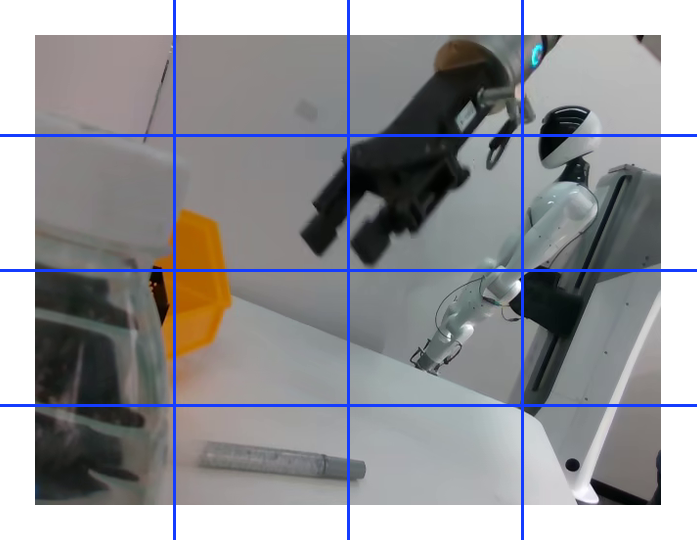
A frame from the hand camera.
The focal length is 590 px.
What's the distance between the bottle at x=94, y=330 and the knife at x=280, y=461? 28.7 centimetres.
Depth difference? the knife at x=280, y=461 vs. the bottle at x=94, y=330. 26.5 centimetres.
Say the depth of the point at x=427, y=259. 253.3 centimetres.
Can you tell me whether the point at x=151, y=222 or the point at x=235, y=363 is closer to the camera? The point at x=151, y=222.
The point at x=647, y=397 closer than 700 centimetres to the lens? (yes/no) Yes.
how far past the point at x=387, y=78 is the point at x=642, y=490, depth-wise 190.2 centimetres.
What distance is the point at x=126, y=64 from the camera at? 71.9 centimetres.
